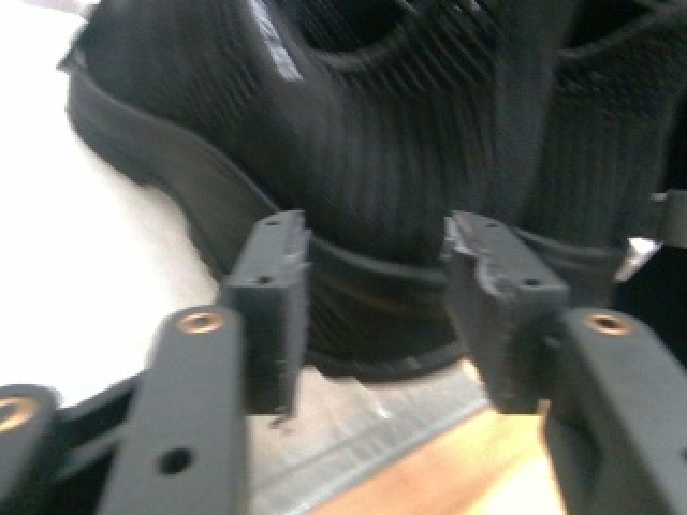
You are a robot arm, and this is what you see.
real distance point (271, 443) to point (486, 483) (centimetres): 17.7
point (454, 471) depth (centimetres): 36.9
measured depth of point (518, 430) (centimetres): 42.5
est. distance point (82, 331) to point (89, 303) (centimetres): 2.7
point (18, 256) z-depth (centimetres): 36.9
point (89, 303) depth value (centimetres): 36.2
